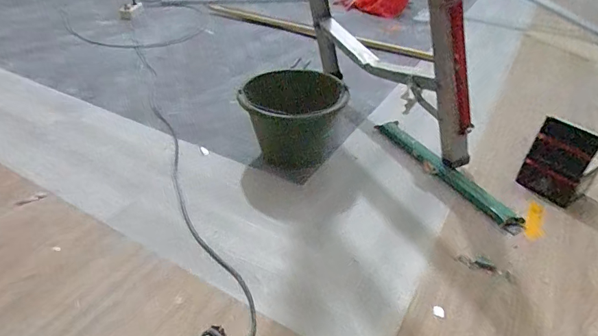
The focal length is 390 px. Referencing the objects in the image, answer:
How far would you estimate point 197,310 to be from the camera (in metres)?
0.619

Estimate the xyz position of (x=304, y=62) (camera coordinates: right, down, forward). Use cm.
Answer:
(2.0, -41.5, 153.0)

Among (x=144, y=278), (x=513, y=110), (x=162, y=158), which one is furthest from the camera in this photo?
(x=513, y=110)

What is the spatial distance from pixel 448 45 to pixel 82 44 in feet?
5.418

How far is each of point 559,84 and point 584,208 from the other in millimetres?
725

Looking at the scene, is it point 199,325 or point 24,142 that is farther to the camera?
point 24,142

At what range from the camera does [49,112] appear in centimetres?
116.2

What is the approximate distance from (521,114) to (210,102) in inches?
37.25

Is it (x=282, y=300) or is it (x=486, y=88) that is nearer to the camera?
(x=282, y=300)

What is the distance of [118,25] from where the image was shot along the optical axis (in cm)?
174.1

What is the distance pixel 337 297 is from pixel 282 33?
116.9 cm

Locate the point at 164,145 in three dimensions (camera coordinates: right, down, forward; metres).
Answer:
(-0.346, -0.057, 1.007)

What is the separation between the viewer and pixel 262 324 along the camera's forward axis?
60.9cm

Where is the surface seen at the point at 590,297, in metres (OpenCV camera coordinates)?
(0.480, 0.213, 0.643)

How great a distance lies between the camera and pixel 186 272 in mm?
682

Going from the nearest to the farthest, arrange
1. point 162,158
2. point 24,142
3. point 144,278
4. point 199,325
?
point 199,325 < point 144,278 < point 162,158 < point 24,142

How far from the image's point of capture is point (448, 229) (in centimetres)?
76.9

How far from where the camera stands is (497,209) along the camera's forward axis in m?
0.813

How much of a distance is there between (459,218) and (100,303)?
0.676 m

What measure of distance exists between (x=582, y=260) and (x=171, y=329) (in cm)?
72.2

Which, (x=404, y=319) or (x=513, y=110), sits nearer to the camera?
(x=404, y=319)

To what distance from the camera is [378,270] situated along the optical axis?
693 millimetres

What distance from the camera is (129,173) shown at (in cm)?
93.5
